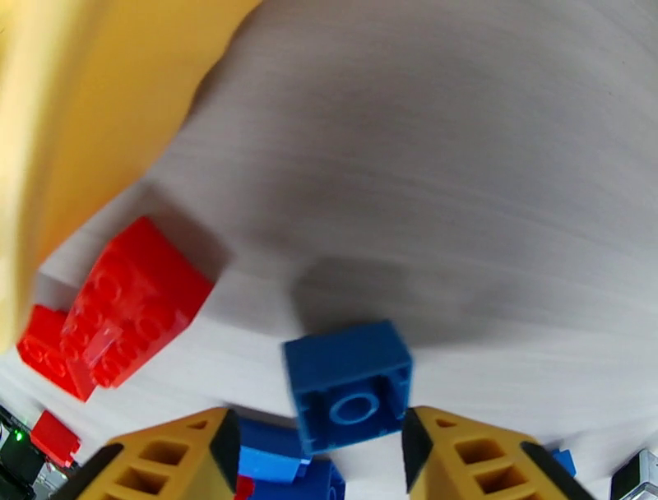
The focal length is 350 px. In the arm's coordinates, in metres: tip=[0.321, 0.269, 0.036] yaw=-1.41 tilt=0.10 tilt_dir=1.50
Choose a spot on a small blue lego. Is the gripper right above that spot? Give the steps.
Small blue lego: at (350, 387)
Spot straight below the gripper: (334, 421)
Gap right in the picture ≈ 0.003 m
Gap up in the picture ≈ 0.014 m
Picture right, in the arm's axes = (cos(yaw), sin(yaw)) = (cos(-1.41), sin(-1.41)) = (0.160, -0.987)
Picture up, in the arm's axes = (-sin(yaw), cos(yaw)) = (0.987, 0.160)
Move = gap right × picture right + gap up × picture up = 0.003 × (0.160, -0.987) + 0.014 × (0.987, 0.160) = (0.014, -0.001) m
Target = tip + move = (0.321, 0.269) + (0.014, -0.001) = (0.335, 0.268) m
Length of the move = √(0.014² + (-0.001)²) = 0.014 m
Lined up (within 0.02 m)? 0.014 < 0.02, so yes
